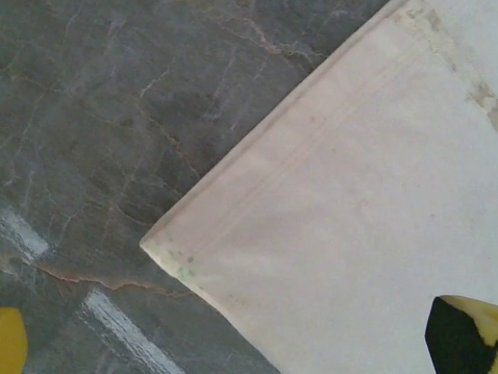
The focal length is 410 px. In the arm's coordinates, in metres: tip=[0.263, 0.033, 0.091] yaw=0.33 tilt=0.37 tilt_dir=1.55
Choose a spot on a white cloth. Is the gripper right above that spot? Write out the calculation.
White cloth: pixel (396, 185)
Going straight down, the gripper lands at: (200, 228)
Error right in the image ≈ 0.087 m
Error up in the image ≈ 0.016 m
Image right, in the arm's axes = (cos(yaw), sin(yaw)) = (cos(0.33), sin(0.33)) = (0.946, 0.324)
Image up, in the arm's axes = (-sin(yaw), cos(yaw)) = (-0.324, 0.946)
Move = error right × image right + error up × image up = 0.087 × (0.946, 0.324) + 0.016 × (-0.324, 0.946) = (0.077, 0.043) m
Goal = tip + move = (0.263, 0.033) + (0.077, 0.043) = (0.340, 0.076) m
Length of the move = √(0.077² + 0.043²) = 0.088 m
Lined up (within 0.02 m)? 0.088 ≥ 0.02, so no
